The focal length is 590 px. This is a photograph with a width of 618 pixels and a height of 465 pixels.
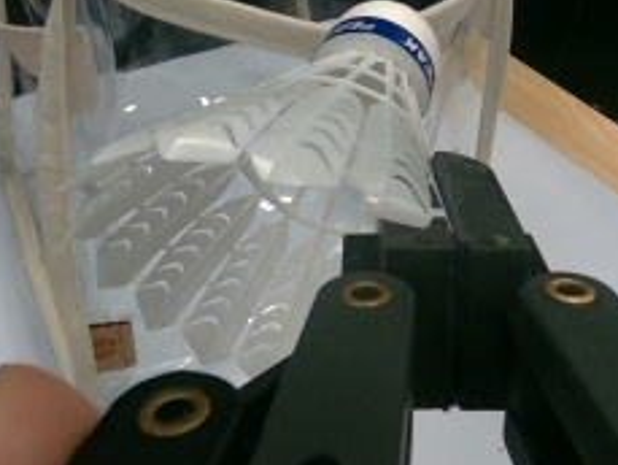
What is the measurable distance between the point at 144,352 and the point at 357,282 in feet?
0.88

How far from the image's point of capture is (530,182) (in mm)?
413

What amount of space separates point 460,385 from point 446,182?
0.04 meters

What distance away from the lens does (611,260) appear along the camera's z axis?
35.8 centimetres

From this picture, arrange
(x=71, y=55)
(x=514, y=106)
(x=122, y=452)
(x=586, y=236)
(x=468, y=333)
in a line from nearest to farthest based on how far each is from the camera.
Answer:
(x=122, y=452)
(x=468, y=333)
(x=71, y=55)
(x=586, y=236)
(x=514, y=106)

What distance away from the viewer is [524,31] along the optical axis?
1.49m

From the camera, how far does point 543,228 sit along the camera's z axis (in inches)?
14.94

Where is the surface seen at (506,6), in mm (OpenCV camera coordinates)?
(91, -104, 259)

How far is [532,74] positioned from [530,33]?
1053 millimetres

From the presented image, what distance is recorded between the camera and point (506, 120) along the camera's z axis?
46.7 cm

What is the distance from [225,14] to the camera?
0.515 ft

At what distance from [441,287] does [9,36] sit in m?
0.22

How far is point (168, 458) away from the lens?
0.06 meters

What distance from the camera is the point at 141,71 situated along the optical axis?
0.51 m

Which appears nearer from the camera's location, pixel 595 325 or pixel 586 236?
pixel 595 325

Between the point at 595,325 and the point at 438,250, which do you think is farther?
the point at 438,250

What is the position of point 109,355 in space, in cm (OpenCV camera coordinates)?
(-9.0, 5.6, 28.3)
